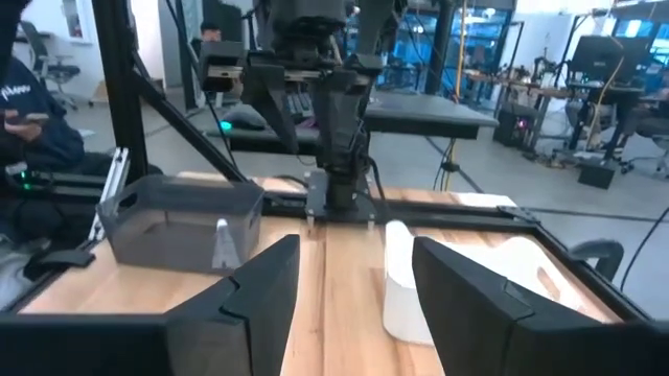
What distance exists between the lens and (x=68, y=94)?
3923 mm

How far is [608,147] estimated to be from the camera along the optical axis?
3.471m

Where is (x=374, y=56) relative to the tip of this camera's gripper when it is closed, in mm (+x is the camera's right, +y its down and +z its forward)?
(36, -162, 257)

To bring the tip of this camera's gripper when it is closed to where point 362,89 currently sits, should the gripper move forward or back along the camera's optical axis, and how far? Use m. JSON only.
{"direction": "forward", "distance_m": 0.271}

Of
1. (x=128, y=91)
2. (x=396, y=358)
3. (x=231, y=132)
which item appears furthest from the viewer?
(x=231, y=132)

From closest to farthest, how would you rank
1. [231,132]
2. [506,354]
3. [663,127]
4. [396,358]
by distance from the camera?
[506,354] → [396,358] → [231,132] → [663,127]

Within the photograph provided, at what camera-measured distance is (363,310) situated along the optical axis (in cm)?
41.5

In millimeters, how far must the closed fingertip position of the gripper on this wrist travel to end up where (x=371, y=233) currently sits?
486

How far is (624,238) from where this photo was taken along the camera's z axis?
243.1 centimetres

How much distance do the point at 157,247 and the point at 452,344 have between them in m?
0.438

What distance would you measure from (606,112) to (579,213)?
1.475 m

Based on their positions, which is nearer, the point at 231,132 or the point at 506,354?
the point at 506,354

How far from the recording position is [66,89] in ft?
12.777

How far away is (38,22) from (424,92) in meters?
4.462

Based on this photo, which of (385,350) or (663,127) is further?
(663,127)

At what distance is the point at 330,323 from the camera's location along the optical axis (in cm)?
39.1

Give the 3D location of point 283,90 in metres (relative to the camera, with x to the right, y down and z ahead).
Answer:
(-0.044, -0.092, 0.314)

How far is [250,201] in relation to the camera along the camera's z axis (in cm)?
55.2

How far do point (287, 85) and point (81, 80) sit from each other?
4.714 m

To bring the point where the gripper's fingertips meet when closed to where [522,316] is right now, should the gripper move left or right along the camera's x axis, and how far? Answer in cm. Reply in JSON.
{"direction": "right", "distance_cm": 2.3}

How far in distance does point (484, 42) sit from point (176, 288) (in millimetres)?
4845

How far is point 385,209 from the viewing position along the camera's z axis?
0.630 meters

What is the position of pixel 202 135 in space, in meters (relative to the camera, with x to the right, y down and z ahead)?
(-0.212, -0.090, 0.557)

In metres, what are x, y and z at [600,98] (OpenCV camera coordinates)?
(2.692, -0.914, 3.375)

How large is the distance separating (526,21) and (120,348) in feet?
16.414

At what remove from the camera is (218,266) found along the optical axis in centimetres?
44.6

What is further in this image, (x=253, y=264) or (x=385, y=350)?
(x=385, y=350)
